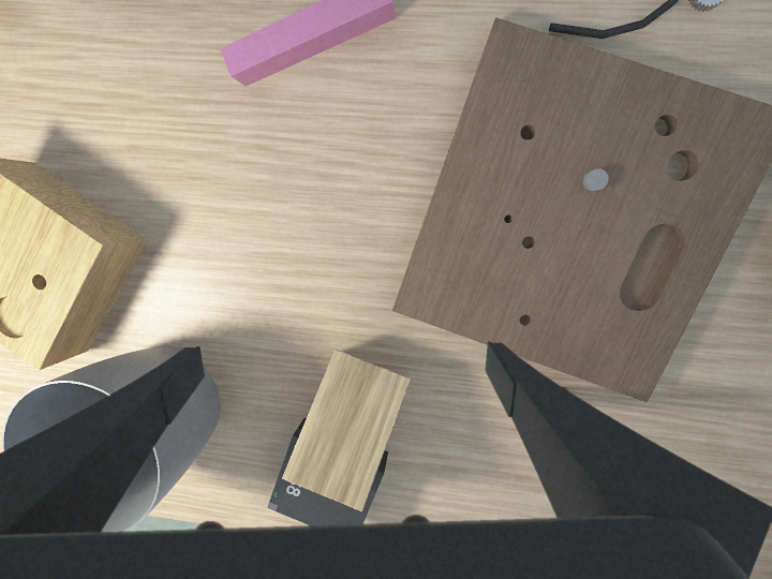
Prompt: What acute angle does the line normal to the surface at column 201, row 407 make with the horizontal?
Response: 6°

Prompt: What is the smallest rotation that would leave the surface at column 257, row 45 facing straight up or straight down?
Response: 0°

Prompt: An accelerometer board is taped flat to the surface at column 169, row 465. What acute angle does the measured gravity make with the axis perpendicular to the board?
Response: 89°

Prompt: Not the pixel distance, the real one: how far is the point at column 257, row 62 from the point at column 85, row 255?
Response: 0.19 metres

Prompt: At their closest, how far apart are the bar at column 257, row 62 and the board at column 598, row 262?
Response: 0.07 metres

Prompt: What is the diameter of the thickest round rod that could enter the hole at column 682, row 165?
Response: 0.02 metres

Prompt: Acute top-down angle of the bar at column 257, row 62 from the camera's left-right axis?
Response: 20°

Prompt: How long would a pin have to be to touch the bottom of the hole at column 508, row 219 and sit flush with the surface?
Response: 0.01 metres

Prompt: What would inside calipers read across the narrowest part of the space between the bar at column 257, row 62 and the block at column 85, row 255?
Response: 0.15 metres

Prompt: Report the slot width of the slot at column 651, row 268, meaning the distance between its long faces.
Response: 0.03 metres

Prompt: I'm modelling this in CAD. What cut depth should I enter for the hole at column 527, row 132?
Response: 0.01 metres

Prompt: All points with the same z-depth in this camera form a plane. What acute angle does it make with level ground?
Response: 12°

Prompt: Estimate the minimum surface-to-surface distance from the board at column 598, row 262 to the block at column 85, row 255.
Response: 0.22 metres

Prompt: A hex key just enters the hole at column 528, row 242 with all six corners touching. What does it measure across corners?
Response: 0.01 metres

